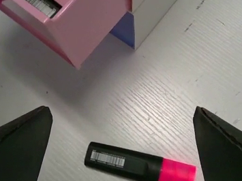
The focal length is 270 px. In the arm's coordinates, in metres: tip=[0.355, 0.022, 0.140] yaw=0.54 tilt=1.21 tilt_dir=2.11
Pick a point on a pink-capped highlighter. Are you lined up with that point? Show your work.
Pink-capped highlighter: pixel (140, 165)
Where the gripper would land, going straight down: (129, 140)
Gap right in the image ~ 0.011 m
Gap up in the image ~ -0.024 m
Image right, in the arm's axes = (cos(yaw), sin(yaw)) = (cos(0.54), sin(0.54)) = (0.858, 0.514)
Image up, in the arm's axes = (-sin(yaw), cos(yaw)) = (-0.514, 0.858)
Move = gap right * image right + gap up * image up = 0.011 * (0.858, 0.514) + (-0.024) * (-0.514, 0.858) = (0.022, -0.015) m
Goal = tip + move = (0.355, 0.022) + (0.022, -0.015) = (0.377, 0.007) m
Length of the move = sqrt(0.022**2 + (-0.015)**2) = 0.027 m
Lined up (within 0.02 m)? 0.027 >= 0.02, so no
